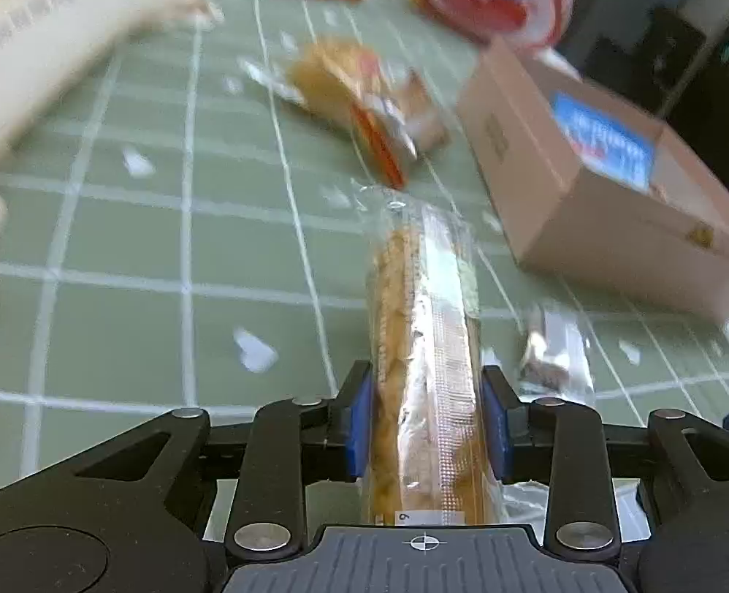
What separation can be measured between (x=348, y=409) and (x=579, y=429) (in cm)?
4.5

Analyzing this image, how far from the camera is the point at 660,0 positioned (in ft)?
7.111

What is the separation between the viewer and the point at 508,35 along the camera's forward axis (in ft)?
1.995

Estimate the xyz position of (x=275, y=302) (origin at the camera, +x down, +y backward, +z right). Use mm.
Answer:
(2, -209, -34)

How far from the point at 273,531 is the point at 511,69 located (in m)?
0.360

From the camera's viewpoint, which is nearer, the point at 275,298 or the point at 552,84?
the point at 275,298

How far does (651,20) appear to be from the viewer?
2.106 metres

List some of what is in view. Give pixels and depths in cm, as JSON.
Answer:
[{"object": "long wrapped biscuit pack", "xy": [425, 346], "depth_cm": 13.9}, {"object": "worktop", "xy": [144, 230], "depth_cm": 20.7}, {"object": "box", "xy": [604, 194], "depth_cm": 26.3}]

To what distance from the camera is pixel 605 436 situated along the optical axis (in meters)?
0.086

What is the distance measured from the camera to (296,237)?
240 mm

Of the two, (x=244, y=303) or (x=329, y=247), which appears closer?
(x=244, y=303)

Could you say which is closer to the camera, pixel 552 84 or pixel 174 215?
pixel 174 215

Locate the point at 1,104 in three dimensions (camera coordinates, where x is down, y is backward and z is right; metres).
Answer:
(-0.072, -0.177, -0.151)

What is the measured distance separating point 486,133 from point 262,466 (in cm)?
32.9

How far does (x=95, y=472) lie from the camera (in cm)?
7.7

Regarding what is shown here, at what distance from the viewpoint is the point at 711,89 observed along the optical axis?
1.924 m

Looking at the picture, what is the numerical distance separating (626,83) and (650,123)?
7.154ft

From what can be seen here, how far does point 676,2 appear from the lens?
2074mm
